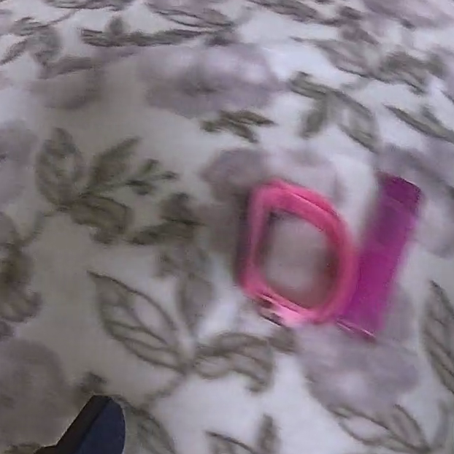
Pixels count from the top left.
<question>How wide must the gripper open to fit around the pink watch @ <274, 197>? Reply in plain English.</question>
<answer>51 millimeters, roughly.</answer>
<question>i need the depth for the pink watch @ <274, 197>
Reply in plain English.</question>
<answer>Roughly 202 millimeters from the viewpoint.</answer>
